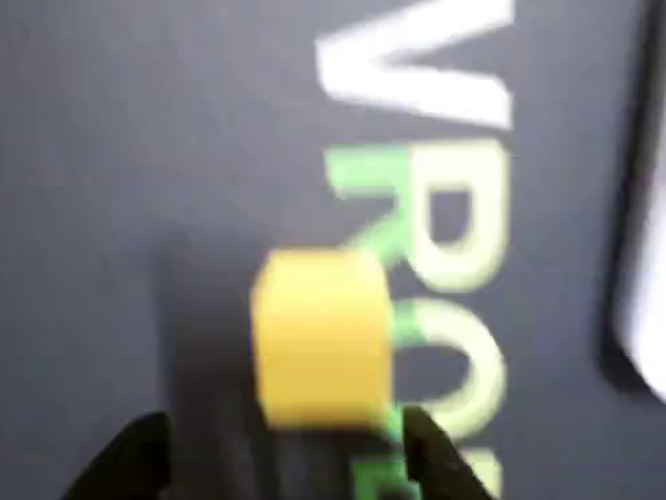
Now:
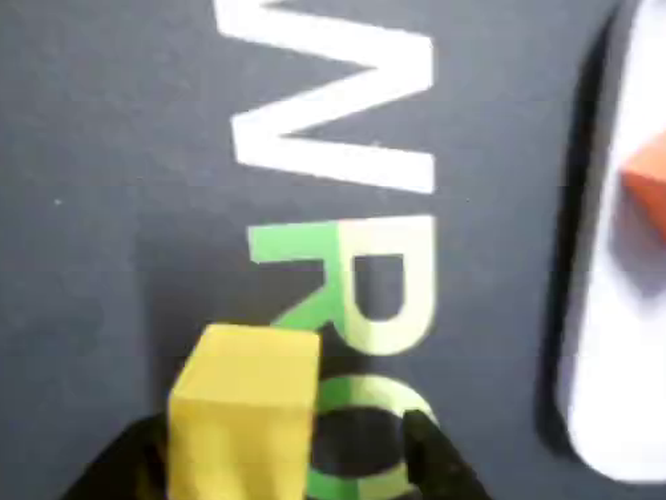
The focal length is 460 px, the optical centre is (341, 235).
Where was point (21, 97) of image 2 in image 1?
[120, 19]
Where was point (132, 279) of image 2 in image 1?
[213, 205]
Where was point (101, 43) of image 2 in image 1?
out of view
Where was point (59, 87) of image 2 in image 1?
[157, 10]
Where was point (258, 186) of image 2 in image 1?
[339, 113]
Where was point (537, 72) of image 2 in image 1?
[606, 5]
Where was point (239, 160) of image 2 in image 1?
[323, 84]
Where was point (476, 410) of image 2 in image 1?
[537, 342]
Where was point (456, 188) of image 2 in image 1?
[526, 122]
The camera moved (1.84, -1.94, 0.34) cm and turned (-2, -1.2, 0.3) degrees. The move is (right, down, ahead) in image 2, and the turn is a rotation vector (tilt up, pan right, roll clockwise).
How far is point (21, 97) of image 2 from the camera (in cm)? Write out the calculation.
In image 1: (120, 19)
Lens distortion: small
Without the rotation = (120, 19) rotated by (2, 1.2, -0.3) degrees = (127, 2)
Shift in x = 127 - 21 = 106 px
Pixels from centre = 127 - 341 = -214 px
Depth = (focal length * move right - pixels from centre * move ahead) / shift = (460 * 1.84 - (-214) * 0.34) / 106 = (846.4 - (-72.76)) / 106 = 919.16 / 106 = 8.7 cm
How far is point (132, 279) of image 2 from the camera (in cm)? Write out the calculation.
In image 1: (213, 205)
Lens distortion: small
Without the rotation = (213, 205) rotated by (2, 1.2, -0.3) degrees = (223, 190)
Shift in x = 223 - 132 = 91 px
Pixels from centre = 223 - 341 = -118 px
Depth = (focal length * move right - pixels from centre * move ahead) / shift = (460 * 1.84 - (-118) * 0.34) / 91 = (846.4 - (-40.12)) / 91 = 886.52 / 91 = 9.7 cm
